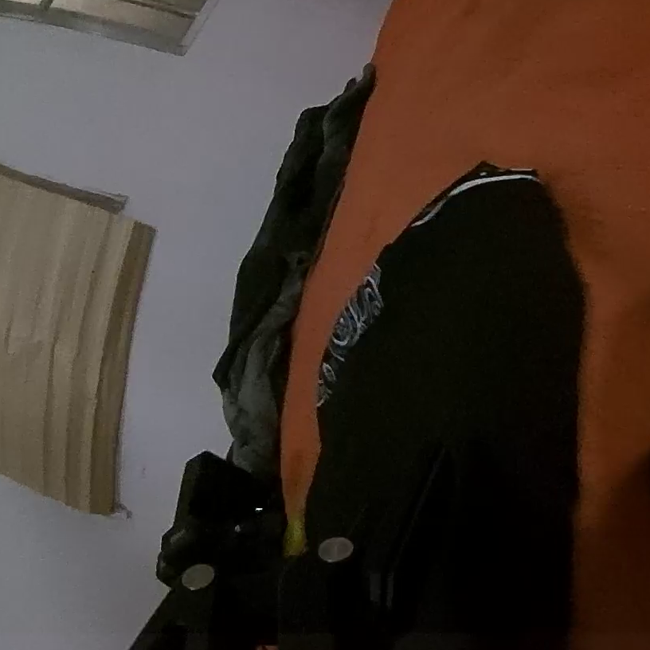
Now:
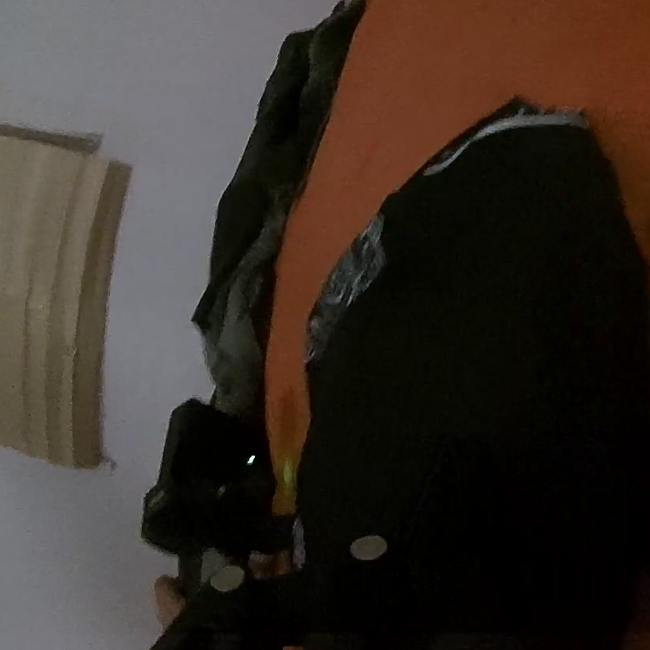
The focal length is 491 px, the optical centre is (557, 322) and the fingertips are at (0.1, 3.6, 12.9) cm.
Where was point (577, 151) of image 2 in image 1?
[533, 205]
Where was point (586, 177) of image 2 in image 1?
[541, 227]
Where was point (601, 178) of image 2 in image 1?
[554, 228]
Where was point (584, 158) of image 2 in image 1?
[539, 212]
